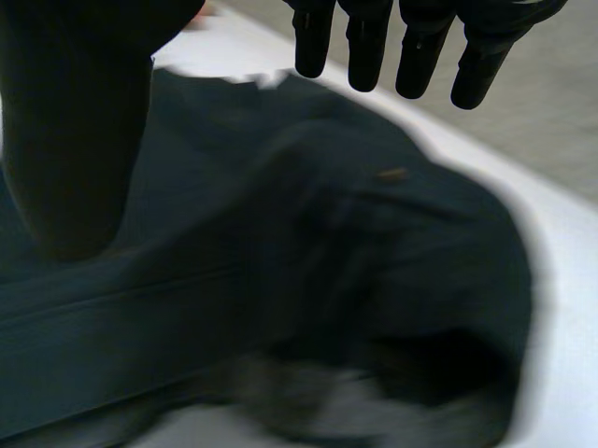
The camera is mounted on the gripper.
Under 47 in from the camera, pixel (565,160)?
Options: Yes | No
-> Yes
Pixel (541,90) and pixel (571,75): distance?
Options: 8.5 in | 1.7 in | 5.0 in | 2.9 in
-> 1.7 in
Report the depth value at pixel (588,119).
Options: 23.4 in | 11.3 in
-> 23.4 in
